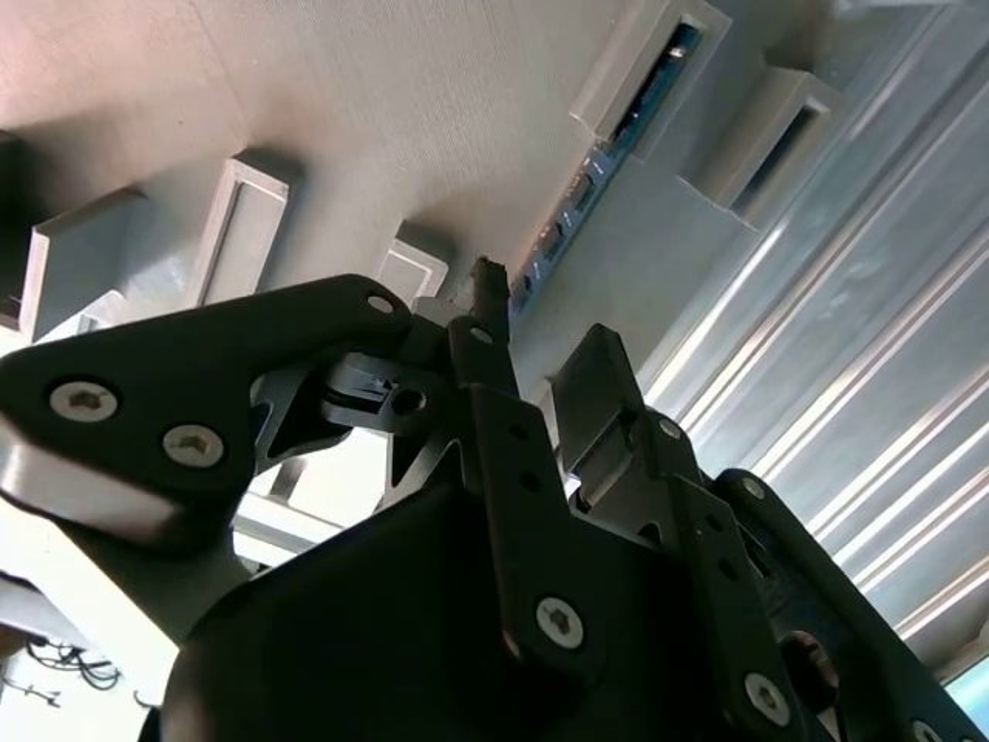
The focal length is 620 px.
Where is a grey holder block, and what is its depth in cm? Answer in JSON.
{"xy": [791, 115], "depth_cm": 14.2}
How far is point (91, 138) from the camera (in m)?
0.17
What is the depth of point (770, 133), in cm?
14.4
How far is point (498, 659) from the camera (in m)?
0.07
